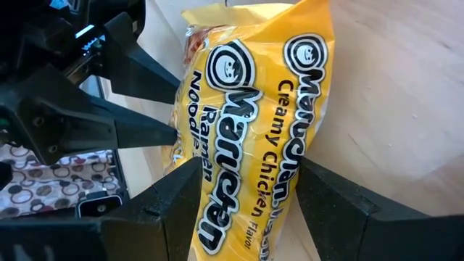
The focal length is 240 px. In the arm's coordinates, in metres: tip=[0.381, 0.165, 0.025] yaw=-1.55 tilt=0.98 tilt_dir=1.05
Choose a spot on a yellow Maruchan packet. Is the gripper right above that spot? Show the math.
Yellow Maruchan packet: at (249, 112)
Going straight down, the gripper lands at: (251, 170)
Gap right in the image ~ 0.007 m
Gap up in the image ~ 0.026 m
Image right, in the arm's axes = (cos(yaw), sin(yaw)) = (cos(-1.55), sin(-1.55)) = (0.021, -1.000)
Image up, in the arm's axes = (-sin(yaw), cos(yaw)) = (1.000, 0.021)
Move = gap right * image right + gap up * image up = 0.007 * (0.021, -1.000) + 0.026 * (1.000, 0.021) = (0.026, -0.006) m
New position = tip + move = (0.381, 0.165) + (0.026, -0.006) = (0.407, 0.159) m
Length of the move = sqrt(0.026**2 + (-0.006)**2) = 0.027 m
Lined up (within 0.02 m)? 0.027 >= 0.02, so no
